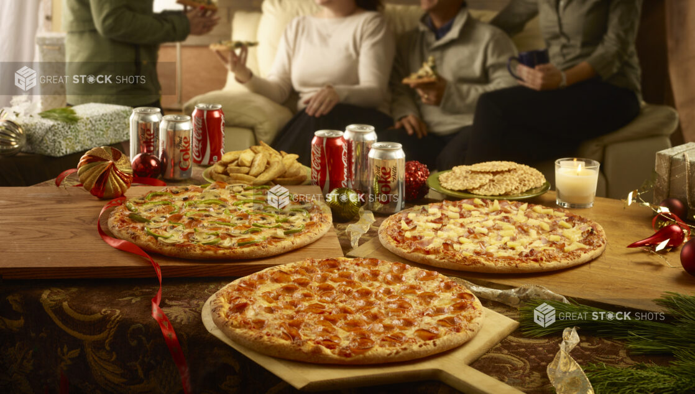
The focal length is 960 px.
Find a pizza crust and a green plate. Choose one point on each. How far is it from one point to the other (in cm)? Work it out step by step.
Pizza crust: pixel (321, 351), depth ≈ 121.8 cm
Green plate: pixel (464, 195), depth ≈ 176.7 cm
Gap across the image ≈ 31.8 cm
Depth gap = 176.7 − 121.8 = 54.9 cm
Distance = √(gap across the image² + depth gap²) = √(31.8² + 54.9²) = 63.4 cm
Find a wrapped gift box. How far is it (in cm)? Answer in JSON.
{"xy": [76, 132], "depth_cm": 222.9}
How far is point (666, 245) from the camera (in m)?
1.533
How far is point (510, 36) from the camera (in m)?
3.089
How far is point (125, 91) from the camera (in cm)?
262.9
